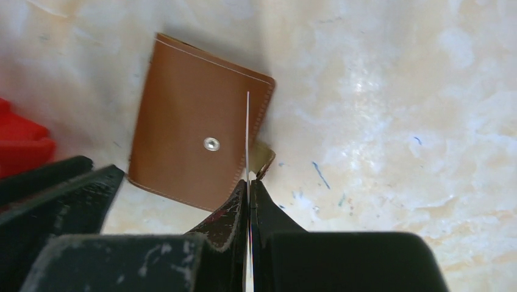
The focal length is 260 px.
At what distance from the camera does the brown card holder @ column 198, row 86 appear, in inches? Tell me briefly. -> The brown card holder @ column 198, row 86 has a depth from the camera of 6.2 inches.
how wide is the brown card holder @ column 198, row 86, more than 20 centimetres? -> No
